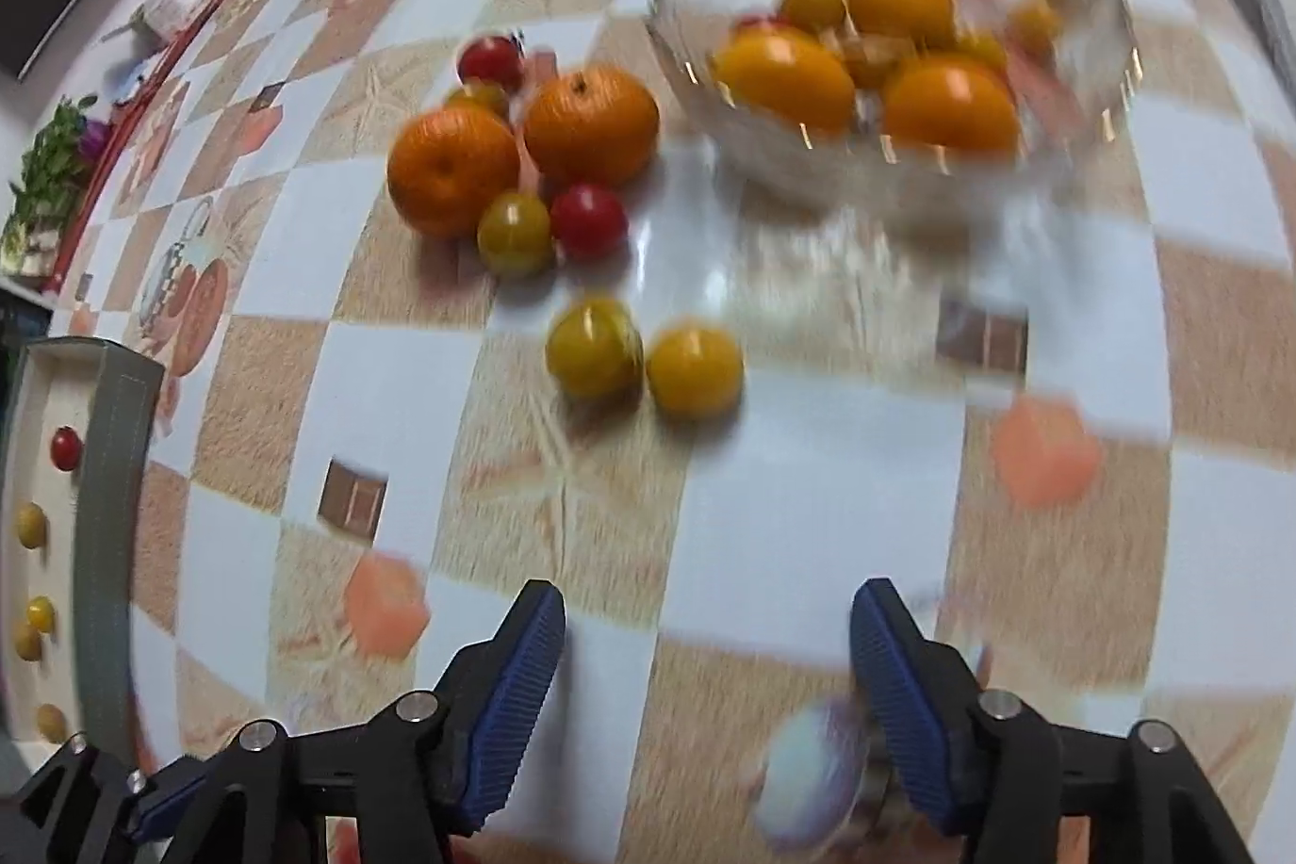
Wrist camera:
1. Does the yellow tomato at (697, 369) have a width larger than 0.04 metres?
Nope
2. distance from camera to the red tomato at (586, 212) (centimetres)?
From the viewpoint of this photo, the red tomato at (586, 212) is 13.2 centimetres away.
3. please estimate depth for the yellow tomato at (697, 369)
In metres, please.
Along the camera's viewing axis, the yellow tomato at (697, 369) is 0.120 metres out.
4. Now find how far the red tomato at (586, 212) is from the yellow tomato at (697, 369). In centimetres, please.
The real-world distance between the yellow tomato at (697, 369) and the red tomato at (586, 212) is approximately 5.1 centimetres.
